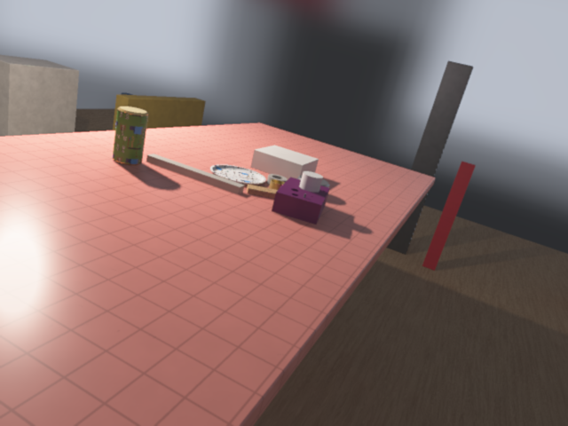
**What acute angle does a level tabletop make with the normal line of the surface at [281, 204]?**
0 degrees

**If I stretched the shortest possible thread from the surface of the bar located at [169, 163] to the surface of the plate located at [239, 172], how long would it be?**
2.7 cm

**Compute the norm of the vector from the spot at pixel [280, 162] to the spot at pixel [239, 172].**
12.4 cm

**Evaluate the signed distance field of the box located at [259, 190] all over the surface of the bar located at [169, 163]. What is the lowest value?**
0.9 cm

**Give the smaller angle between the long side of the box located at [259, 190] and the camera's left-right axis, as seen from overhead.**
6 degrees

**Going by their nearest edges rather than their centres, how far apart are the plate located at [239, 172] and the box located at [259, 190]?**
2.1 cm

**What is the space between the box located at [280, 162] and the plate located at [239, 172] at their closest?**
5.9 cm

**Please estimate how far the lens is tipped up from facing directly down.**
71 degrees

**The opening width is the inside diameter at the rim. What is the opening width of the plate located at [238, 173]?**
13.4 cm

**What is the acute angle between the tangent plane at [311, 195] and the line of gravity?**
89 degrees

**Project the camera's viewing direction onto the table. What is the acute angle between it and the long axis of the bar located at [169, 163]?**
73 degrees

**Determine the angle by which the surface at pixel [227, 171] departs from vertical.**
88 degrees

